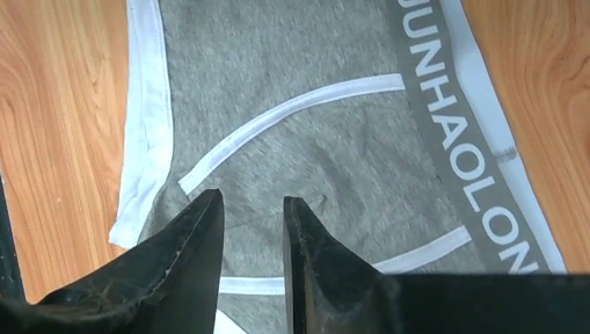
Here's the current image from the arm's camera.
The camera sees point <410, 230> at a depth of 11.2 inches.
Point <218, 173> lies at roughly 12.0 inches from the camera.
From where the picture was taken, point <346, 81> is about 11.6 inches away.
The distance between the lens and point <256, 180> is 11.9 inches.
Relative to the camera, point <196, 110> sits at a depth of 12.1 inches.
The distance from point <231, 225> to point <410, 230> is 4.2 inches.
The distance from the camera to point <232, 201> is 11.9 inches.
